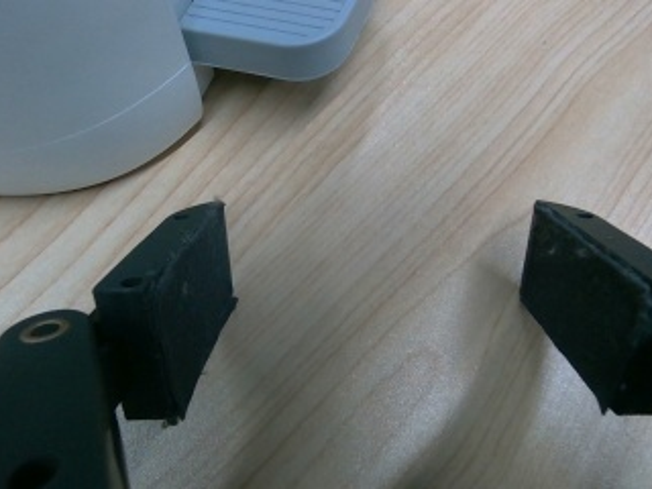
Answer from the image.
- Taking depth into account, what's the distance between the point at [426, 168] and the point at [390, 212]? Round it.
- Close to 0.02m.
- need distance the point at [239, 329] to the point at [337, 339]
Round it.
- Just about 0.02m.
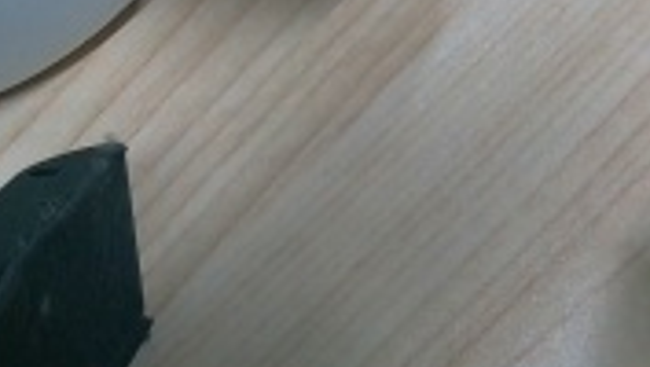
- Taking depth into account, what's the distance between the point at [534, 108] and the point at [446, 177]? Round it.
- Close to 0.02m.
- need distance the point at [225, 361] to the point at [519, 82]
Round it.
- Just about 0.06m.
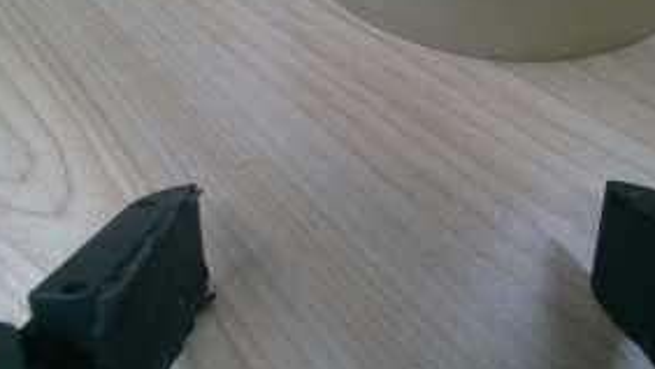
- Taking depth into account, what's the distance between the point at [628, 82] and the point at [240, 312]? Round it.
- Close to 0.11m.
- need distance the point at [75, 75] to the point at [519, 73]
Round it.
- Just about 0.11m.
